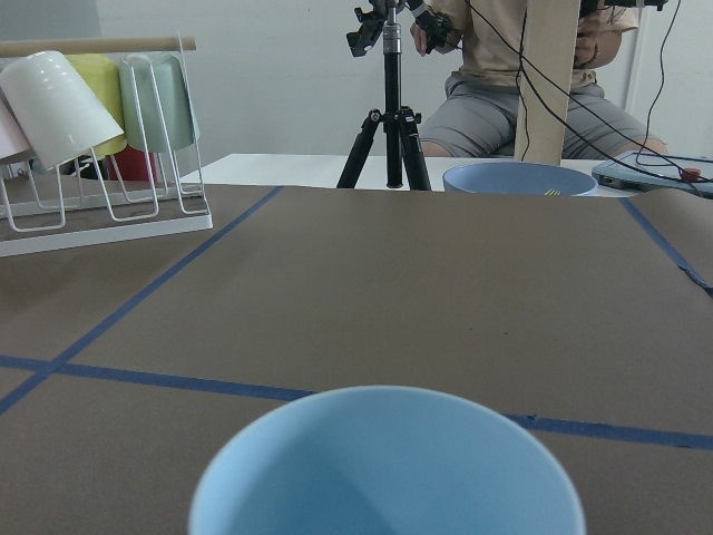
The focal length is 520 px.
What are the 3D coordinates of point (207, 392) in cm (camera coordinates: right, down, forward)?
(-8.0, 6.6, 27.8)

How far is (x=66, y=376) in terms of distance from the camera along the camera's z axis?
0.965 feet

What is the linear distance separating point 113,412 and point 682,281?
391mm

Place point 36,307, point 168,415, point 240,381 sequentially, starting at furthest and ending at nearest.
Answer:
point 36,307 > point 240,381 > point 168,415

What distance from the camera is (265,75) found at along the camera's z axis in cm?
246.5

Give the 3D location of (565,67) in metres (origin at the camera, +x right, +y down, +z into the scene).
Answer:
(0.430, -0.419, 1.067)

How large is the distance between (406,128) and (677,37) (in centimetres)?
210.7

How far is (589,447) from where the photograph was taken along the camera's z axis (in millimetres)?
234

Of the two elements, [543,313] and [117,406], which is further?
[543,313]

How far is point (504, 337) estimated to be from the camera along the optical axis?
32.0 centimetres

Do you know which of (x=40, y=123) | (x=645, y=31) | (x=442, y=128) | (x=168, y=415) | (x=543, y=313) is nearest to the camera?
(x=168, y=415)

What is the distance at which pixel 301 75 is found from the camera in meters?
2.440

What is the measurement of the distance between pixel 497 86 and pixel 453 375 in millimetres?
1400

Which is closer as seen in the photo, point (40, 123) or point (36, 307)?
point (36, 307)

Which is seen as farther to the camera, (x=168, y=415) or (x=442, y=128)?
(x=442, y=128)

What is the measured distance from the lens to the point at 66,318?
0.355m

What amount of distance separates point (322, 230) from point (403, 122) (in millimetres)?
226

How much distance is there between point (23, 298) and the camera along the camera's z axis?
38.5cm

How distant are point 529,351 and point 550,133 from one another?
3.032 feet

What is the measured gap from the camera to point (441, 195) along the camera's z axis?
0.602 metres

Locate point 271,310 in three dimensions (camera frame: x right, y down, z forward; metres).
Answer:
(-0.059, 0.028, 0.359)

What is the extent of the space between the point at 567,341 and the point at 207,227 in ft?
1.152

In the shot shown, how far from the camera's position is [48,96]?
0.426 m
